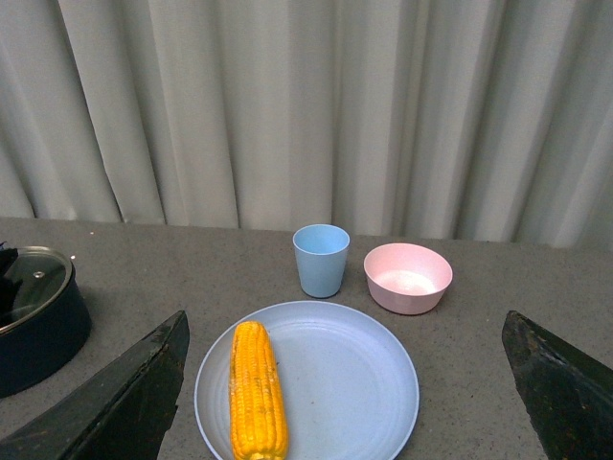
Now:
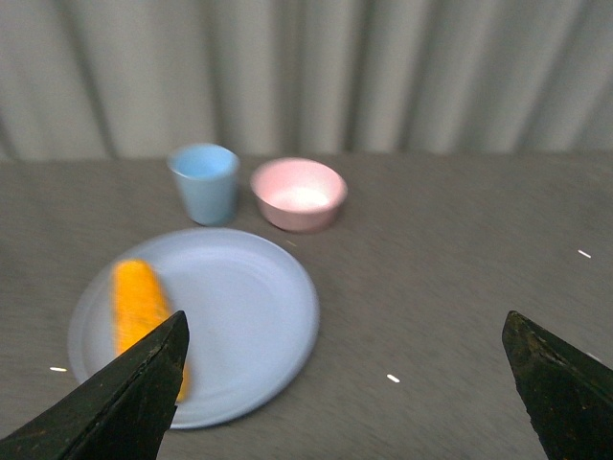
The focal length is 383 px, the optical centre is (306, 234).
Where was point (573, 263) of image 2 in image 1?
out of view
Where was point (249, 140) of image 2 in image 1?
[360, 221]
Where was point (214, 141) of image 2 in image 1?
[329, 221]
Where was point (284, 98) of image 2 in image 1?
[397, 185]
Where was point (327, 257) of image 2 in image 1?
[431, 344]
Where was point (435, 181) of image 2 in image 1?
[553, 277]
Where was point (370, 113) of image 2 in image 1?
[482, 203]
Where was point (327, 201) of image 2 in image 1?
[432, 286]
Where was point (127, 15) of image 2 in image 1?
[273, 116]
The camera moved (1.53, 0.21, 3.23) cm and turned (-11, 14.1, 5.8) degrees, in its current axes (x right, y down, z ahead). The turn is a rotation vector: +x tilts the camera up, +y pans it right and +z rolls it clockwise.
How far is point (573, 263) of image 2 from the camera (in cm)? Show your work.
Same point in image 1: out of view, so can't triangulate
Depth ≈ 49.7 cm
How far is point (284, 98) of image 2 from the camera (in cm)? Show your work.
Same point in image 1: (397, 185)
Lens distortion: small
With the camera's turn undone = (397, 185) rotated by (11, -14.1, -5.8) degrees = (294, 105)
Disparity in x = 294 - 284 = 10 px
Pixels from centre = 294 - 306 = -12 px
Depth = (focal length · move right - pixels from centre · move ahead) / disparity = (383 · 1.53 - (-12) · 3.23) / 10 = (585.99 - (-38.76)) / 10 = 624.75 / 10 = 62.5 cm
